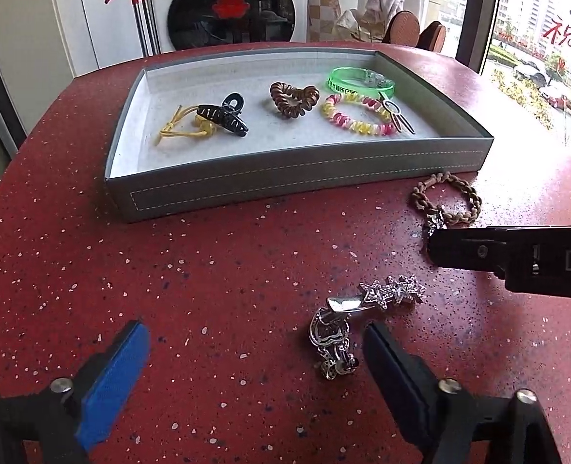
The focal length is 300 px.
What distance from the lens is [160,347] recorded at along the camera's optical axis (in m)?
0.124

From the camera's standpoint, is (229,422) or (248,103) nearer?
(229,422)

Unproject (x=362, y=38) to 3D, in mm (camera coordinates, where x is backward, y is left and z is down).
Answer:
(-864, -284, -676)

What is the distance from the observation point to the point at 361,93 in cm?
27.1

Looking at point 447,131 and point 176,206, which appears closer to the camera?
point 176,206

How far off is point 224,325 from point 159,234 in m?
0.072

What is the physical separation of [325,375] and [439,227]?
115mm

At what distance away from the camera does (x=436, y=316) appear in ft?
0.459

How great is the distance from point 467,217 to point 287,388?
161 millimetres

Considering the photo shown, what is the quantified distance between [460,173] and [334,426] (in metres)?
0.217

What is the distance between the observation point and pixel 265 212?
0.594 feet

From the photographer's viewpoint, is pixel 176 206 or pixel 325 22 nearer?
pixel 176 206

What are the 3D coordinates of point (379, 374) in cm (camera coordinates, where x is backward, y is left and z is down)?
(-9.1, -3.4, 4.8)

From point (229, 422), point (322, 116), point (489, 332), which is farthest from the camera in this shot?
point (322, 116)

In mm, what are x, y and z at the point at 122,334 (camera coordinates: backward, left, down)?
(-86, 55, 35)

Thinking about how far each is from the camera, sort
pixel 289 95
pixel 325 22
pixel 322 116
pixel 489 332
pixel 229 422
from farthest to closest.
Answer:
1. pixel 325 22
2. pixel 289 95
3. pixel 322 116
4. pixel 489 332
5. pixel 229 422

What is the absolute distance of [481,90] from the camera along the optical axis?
38.5 centimetres

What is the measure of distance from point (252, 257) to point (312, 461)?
4.19 inches

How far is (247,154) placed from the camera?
157mm

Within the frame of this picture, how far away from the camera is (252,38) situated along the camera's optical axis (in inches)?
39.85

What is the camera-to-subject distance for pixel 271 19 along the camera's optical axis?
38.16 inches

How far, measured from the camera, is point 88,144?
0.778 feet

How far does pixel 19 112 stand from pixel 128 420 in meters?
1.094
